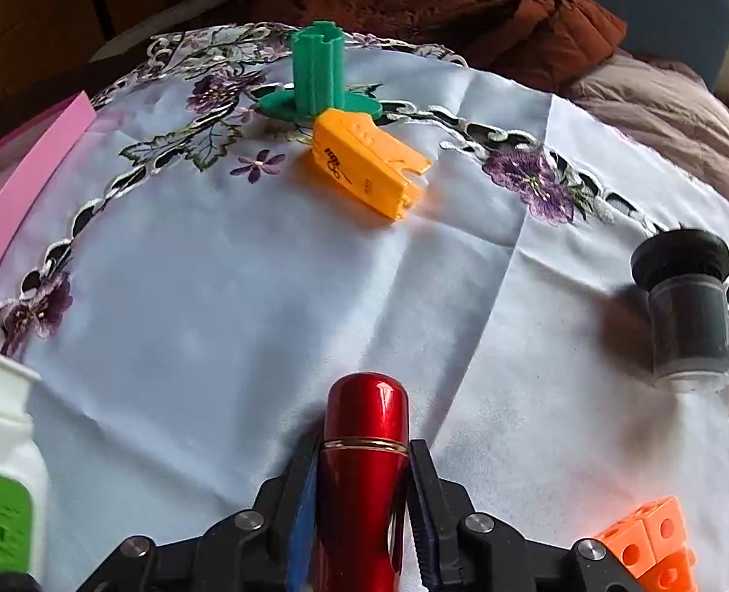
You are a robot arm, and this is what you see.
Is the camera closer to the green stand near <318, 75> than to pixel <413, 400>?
No.

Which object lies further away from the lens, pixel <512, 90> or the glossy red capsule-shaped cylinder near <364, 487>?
pixel <512, 90>

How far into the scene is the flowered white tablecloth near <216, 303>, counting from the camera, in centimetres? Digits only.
14

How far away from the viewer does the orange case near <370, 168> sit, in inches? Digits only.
6

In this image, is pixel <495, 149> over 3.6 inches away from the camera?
Yes.

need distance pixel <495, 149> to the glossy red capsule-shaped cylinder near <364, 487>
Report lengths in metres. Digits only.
0.20

